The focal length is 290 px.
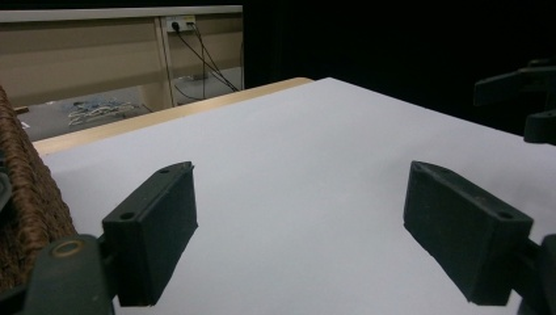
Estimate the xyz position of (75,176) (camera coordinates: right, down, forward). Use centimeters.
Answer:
(-24.4, 2.3, 34.0)

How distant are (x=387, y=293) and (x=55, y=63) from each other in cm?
164.2

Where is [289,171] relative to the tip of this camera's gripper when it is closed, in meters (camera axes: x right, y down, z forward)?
(0.005, 0.010, 0.258)

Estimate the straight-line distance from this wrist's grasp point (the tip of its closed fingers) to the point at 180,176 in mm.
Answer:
48

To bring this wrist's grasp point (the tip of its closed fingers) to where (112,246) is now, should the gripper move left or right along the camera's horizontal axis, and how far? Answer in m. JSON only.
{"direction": "left", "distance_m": 0.047}

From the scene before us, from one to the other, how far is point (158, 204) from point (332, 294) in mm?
200

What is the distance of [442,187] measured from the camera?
0.08 m

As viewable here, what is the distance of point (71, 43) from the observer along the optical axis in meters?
1.31

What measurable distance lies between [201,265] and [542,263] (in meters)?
0.23

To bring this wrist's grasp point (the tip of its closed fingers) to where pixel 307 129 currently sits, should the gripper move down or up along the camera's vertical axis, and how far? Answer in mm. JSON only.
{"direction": "up", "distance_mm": 55}

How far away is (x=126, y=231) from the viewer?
2.49 inches

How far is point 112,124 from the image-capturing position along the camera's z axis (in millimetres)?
507

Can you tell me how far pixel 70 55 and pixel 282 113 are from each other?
133.3 cm

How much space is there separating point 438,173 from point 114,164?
381 millimetres

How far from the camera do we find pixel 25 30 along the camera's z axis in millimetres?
1193

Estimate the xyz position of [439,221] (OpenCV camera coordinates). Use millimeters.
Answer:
(47, 19, 83)

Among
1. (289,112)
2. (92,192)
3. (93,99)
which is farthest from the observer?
(93,99)

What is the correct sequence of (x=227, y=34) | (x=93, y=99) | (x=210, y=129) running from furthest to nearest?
(x=93, y=99) > (x=227, y=34) > (x=210, y=129)

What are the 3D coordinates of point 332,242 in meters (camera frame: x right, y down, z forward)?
(0.053, 0.082, 0.275)

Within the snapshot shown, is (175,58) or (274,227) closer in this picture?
(274,227)

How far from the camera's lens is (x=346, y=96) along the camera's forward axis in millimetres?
622

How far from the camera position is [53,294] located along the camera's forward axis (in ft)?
0.16

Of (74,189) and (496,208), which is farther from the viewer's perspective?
(74,189)

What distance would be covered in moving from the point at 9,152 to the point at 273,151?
11.38 inches

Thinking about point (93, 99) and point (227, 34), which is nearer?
point (227, 34)

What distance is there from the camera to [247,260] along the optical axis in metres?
0.25

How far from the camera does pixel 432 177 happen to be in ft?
0.28
